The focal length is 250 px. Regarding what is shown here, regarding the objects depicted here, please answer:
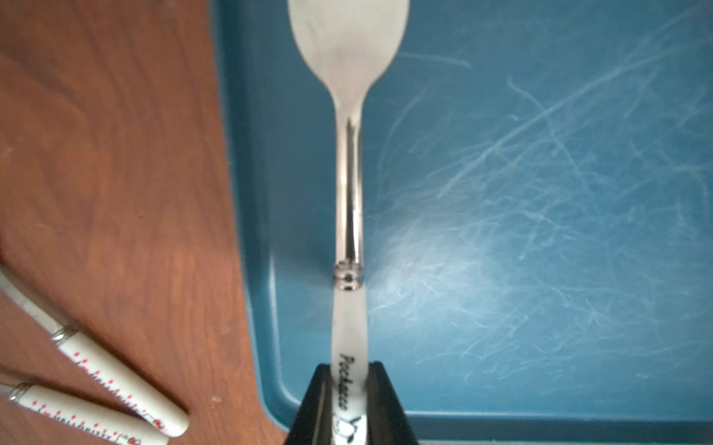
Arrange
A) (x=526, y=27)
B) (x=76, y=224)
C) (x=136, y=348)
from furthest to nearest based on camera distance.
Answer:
(x=136, y=348), (x=76, y=224), (x=526, y=27)

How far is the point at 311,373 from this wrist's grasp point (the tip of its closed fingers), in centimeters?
6.3

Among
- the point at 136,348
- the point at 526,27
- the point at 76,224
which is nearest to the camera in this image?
the point at 526,27

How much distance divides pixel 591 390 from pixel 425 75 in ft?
0.637

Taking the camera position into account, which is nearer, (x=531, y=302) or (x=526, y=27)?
(x=526, y=27)

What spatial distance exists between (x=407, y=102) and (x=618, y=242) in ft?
0.371

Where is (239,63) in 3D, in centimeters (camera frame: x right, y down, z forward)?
(-4.0, -5.3, 8.8)

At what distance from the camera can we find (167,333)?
13.8cm

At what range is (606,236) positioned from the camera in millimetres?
111

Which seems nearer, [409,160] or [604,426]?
[409,160]

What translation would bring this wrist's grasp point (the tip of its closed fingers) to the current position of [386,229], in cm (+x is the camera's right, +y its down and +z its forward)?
(1.5, -4.9, 1.6)

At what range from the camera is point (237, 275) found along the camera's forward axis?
125 mm

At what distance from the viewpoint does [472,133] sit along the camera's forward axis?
0.314 feet

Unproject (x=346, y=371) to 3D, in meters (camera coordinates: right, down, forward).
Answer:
(-0.002, 0.045, 0.082)

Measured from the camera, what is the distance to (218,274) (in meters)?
0.124

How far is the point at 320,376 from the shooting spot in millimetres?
81

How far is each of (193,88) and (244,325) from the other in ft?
0.354

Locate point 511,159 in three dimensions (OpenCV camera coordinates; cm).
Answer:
(6.3, -2.5, 9.9)

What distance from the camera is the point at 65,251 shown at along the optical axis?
11.9 centimetres

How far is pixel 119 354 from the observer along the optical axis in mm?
143

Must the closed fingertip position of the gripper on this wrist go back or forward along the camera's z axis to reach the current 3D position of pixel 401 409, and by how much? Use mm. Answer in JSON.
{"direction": "back", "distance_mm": 28}

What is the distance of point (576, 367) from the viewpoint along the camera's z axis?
14.1cm

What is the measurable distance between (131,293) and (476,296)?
0.175 metres

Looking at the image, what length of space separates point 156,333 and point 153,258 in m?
0.046

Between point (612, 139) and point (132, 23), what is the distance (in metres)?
0.181

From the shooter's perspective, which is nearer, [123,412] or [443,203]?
[443,203]

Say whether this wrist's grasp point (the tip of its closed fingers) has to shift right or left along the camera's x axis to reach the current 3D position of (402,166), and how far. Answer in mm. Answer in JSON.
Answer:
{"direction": "right", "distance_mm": 20}
